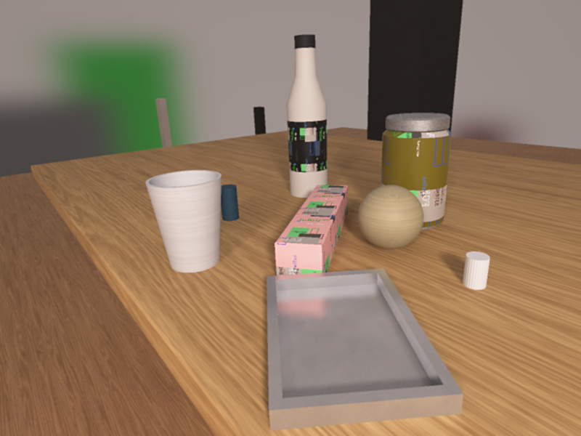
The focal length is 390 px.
the box located at (313, 232) camera distance:
36.5 cm
measured depth of the cup located at (188, 217):
35.7 cm
est. distance the tray located at (349, 353) to the cap located at (476, 270):
14.2 cm
